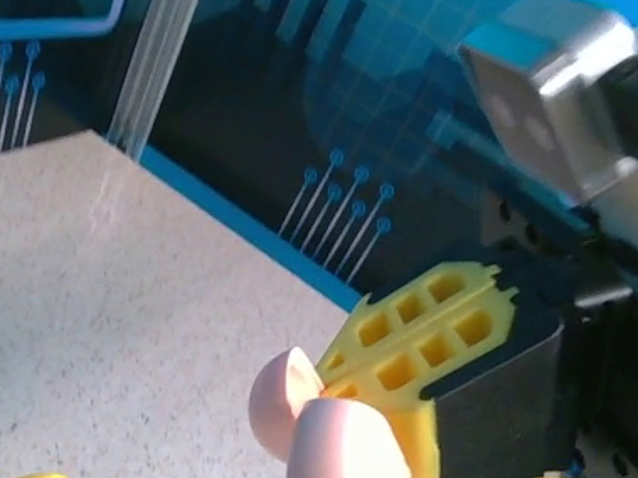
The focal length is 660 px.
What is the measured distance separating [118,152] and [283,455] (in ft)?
2.422

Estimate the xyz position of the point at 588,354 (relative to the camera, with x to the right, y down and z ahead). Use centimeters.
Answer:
(7.0, 3.0, 17.2)

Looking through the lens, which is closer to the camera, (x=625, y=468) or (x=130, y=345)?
(x=625, y=468)

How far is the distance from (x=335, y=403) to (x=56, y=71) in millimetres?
690

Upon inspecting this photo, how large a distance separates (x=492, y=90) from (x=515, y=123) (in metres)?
0.010

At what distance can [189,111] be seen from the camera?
86.7 centimetres

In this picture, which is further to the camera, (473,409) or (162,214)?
(162,214)

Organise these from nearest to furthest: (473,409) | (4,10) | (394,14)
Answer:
(473,409)
(4,10)
(394,14)

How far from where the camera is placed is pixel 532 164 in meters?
0.172

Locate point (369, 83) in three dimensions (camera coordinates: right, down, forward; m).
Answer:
(0.056, -0.176, 0.757)

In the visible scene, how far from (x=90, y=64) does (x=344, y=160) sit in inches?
12.66

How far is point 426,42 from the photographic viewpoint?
719 mm

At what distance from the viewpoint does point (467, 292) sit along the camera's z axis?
7.19 inches

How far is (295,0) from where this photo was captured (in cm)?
76.3

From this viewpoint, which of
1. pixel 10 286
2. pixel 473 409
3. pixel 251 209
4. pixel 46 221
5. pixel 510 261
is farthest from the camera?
pixel 251 209

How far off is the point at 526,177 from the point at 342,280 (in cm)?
26.0

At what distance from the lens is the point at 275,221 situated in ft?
2.835

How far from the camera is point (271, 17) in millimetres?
780

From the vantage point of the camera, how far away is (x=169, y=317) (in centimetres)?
63.1

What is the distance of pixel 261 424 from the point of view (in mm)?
162

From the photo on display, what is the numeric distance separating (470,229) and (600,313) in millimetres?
603

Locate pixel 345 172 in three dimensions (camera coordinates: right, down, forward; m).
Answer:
(0.032, -0.080, 0.802)
